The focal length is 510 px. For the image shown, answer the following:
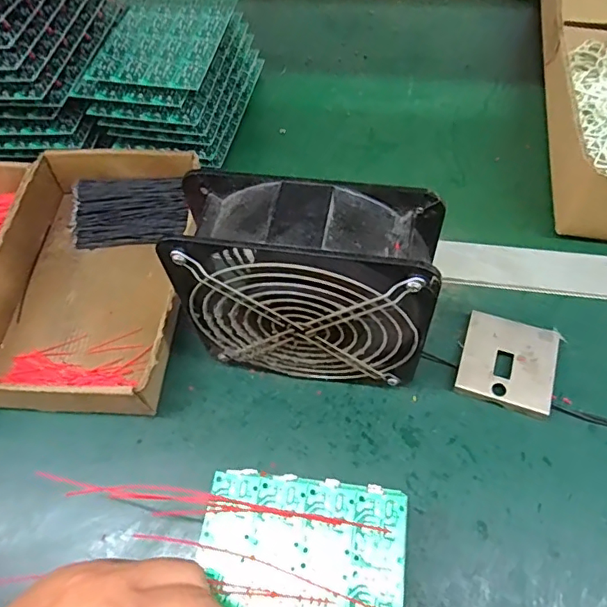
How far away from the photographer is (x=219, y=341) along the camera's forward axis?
34.9 cm

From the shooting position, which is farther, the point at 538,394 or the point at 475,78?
the point at 475,78

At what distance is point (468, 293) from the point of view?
1.352 feet

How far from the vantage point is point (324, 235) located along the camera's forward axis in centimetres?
25.8

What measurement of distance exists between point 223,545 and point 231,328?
0.128 metres

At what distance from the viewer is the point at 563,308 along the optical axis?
0.398 m

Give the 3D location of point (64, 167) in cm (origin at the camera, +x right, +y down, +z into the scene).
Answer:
(-22.0, -12.5, 47.0)

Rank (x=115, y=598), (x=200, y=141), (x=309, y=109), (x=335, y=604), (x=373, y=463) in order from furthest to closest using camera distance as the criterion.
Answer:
(x=309, y=109) > (x=200, y=141) > (x=373, y=463) > (x=335, y=604) > (x=115, y=598)

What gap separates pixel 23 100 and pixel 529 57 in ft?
1.765

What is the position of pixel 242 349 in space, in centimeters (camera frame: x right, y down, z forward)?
(-4.2, 3.2, 35.0)

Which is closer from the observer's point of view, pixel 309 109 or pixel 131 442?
pixel 131 442

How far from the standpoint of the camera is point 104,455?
1.175 ft

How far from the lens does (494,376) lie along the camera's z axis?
1.190 ft

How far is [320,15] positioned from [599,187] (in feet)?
1.439

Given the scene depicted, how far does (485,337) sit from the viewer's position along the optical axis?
378 millimetres

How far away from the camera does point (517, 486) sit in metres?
0.331

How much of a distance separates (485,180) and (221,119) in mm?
264

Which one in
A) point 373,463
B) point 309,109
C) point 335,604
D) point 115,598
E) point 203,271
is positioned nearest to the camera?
point 115,598

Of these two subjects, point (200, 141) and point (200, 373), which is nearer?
point (200, 373)

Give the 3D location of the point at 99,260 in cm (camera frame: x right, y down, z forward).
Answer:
(-17.7, -3.7, 44.5)

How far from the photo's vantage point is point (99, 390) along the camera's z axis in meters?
0.335

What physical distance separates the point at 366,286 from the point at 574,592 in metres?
0.221

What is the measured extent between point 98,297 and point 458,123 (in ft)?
1.297
